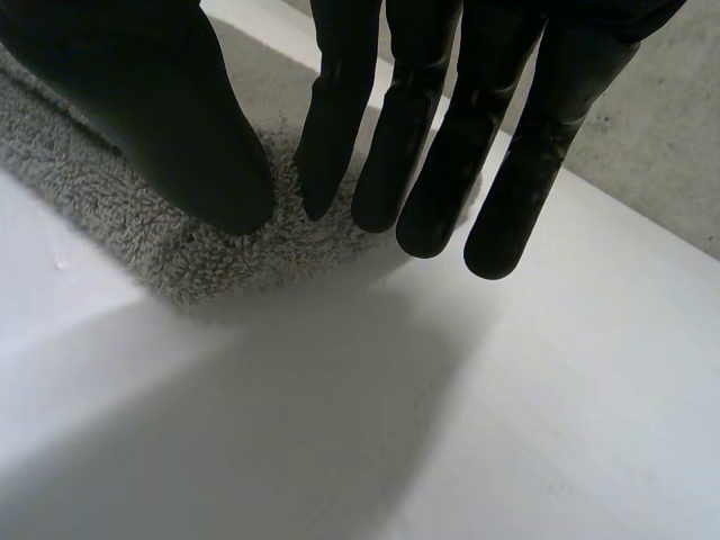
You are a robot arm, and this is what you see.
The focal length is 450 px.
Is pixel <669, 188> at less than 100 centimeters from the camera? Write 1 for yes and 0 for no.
1
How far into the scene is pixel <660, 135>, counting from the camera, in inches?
21.3 inches.
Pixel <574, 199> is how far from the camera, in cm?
50.8 centimeters.
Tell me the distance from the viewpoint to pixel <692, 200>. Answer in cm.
54.1 centimeters.
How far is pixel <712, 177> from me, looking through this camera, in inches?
20.7 inches.
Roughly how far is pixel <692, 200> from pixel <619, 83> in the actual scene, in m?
0.171 meters.
